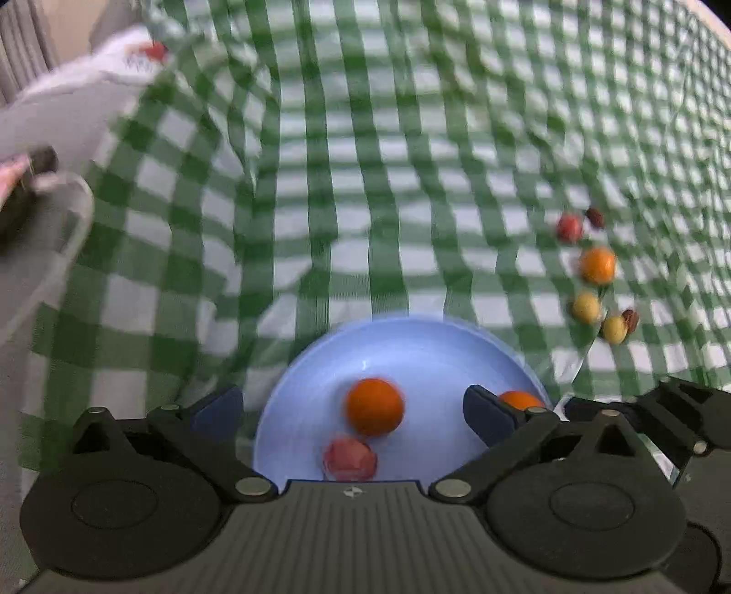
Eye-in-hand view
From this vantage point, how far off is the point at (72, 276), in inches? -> 5.5
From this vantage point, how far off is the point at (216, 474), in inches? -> 2.4
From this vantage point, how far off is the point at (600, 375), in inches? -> 9.4
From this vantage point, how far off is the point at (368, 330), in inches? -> 9.1
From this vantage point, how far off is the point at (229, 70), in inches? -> 11.1
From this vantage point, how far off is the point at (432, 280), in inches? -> 11.1
